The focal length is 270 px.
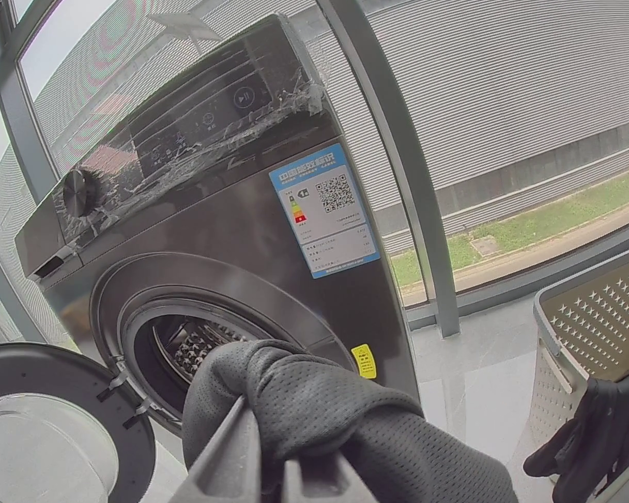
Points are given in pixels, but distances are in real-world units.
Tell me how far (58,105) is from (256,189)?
144.1cm

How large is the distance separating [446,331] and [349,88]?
84.5 centimetres

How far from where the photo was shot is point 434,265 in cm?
79.9

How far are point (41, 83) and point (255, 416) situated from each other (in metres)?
1.764

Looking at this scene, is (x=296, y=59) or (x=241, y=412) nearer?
(x=241, y=412)

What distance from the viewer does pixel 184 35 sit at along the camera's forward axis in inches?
27.04

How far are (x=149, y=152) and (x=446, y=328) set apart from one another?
3.206ft

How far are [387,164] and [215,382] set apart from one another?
795 mm

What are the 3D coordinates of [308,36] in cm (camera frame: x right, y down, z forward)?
(0.6, -63.5, 66.8)

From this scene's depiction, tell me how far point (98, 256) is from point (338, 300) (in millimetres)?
312

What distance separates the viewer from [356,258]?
25.1 centimetres

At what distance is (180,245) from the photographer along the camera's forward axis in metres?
0.264

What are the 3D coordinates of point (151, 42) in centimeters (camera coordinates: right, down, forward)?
(-55.7, -77.3, 69.9)

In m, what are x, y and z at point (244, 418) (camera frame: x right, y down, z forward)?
(-0.020, 0.051, 0.072)

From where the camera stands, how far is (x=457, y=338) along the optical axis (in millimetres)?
868

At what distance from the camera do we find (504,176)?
2.619ft

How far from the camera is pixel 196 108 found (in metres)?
0.206

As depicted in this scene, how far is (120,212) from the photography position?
24.9 centimetres

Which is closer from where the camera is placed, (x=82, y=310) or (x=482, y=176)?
(x=82, y=310)

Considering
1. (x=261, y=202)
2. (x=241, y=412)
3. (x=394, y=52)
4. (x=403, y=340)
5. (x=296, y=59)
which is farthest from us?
(x=394, y=52)

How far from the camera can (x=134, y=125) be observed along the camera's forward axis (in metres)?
0.220

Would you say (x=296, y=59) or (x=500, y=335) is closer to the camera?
(x=296, y=59)

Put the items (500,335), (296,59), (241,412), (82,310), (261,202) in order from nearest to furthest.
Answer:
(241,412) < (296,59) < (261,202) < (82,310) < (500,335)
